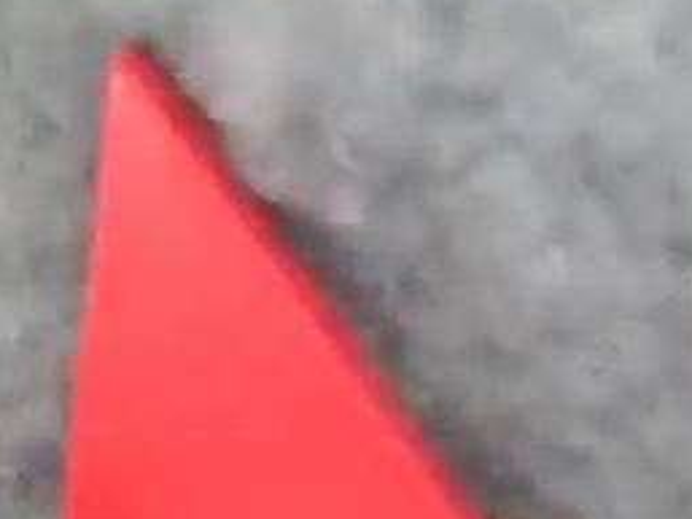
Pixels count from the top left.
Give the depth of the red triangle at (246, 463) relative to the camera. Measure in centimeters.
11.1 cm
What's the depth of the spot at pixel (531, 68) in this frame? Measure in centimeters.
11.1 cm
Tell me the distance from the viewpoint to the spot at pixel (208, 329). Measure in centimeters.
10.7 cm
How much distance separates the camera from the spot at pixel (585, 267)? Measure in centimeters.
11.7 cm
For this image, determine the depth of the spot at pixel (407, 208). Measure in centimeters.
11.5 cm
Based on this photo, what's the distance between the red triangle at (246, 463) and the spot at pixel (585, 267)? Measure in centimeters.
3.6 cm
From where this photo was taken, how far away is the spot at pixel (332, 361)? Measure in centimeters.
10.7 cm
